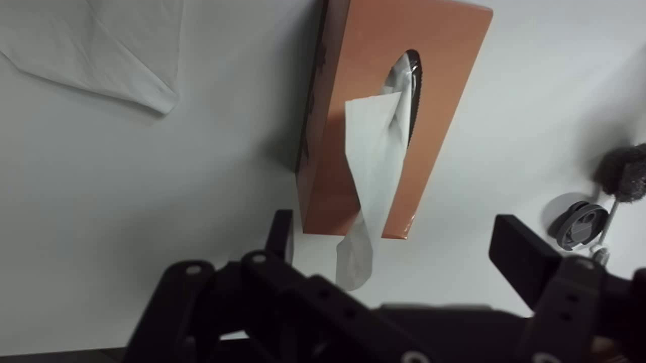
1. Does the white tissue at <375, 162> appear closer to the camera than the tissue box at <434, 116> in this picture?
Yes
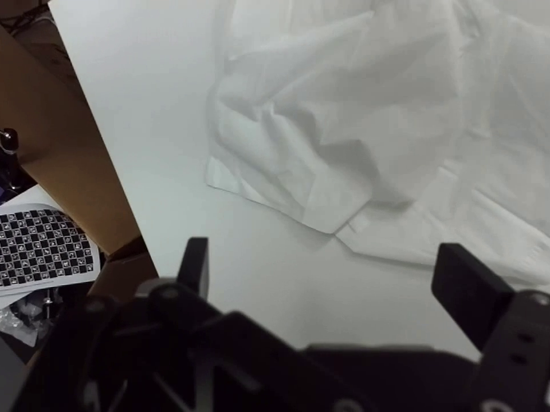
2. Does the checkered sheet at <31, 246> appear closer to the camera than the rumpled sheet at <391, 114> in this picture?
No
